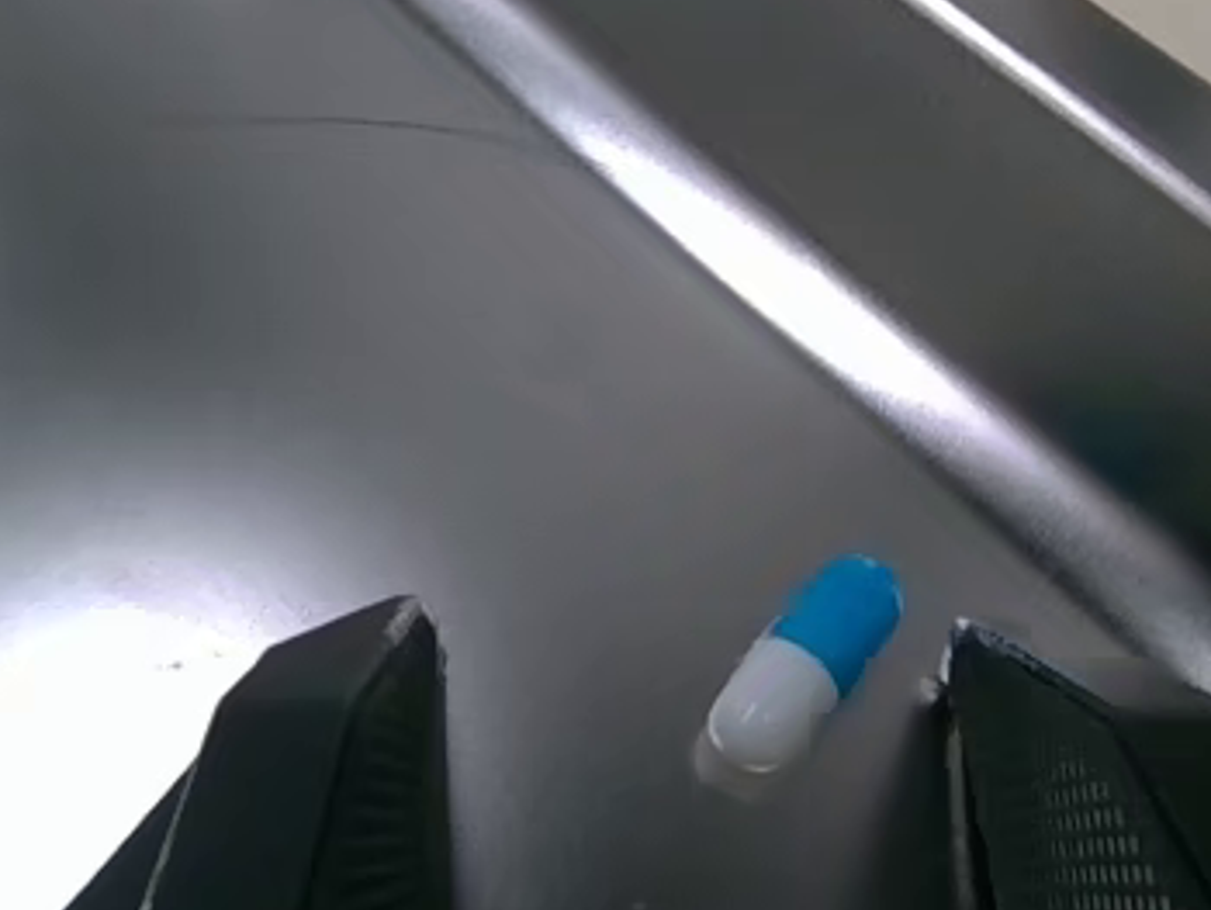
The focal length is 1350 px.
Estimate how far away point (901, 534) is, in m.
0.113
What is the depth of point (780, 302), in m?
0.123
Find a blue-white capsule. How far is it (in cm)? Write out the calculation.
Position in the image: (807, 659)
Endpoints: (717, 777), (879, 565)
Size in pixels = √((879 - 717)² + (777 - 565)²) = 267 px
Actual size ≈ 2.1 cm
Distance from the camera = focal length × actual size / size in pixels = 1350 × 2.1 / 267 = 10.6 cm
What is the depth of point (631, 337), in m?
0.122
